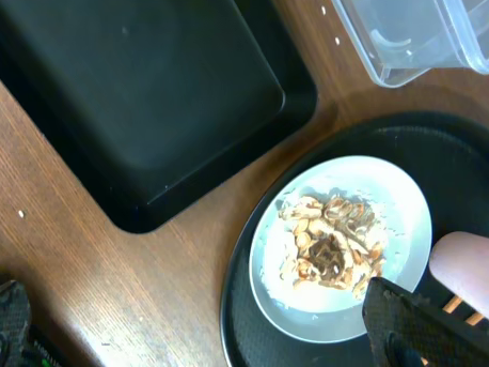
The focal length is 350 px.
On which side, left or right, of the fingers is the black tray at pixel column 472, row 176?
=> right
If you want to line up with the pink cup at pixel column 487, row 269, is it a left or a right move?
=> right
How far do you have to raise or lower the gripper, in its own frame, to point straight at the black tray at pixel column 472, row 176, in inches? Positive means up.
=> -3.3
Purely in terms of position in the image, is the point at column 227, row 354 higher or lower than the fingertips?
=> lower
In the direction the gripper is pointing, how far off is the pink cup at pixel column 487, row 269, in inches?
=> 6.5
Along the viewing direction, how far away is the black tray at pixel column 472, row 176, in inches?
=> 14.0
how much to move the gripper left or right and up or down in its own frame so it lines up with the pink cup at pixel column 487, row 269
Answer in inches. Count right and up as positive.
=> 10.0, -5.3
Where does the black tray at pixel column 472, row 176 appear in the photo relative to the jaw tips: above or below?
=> above
